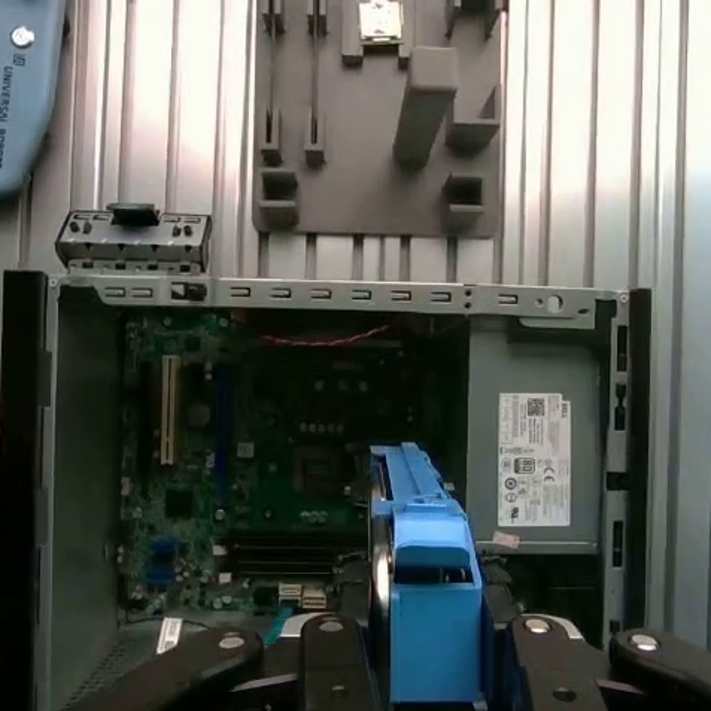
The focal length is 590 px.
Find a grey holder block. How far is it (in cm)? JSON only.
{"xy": [431, 88], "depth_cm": 36.0}
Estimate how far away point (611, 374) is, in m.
0.335
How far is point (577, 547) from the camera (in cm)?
34.3
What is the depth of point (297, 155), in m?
0.491
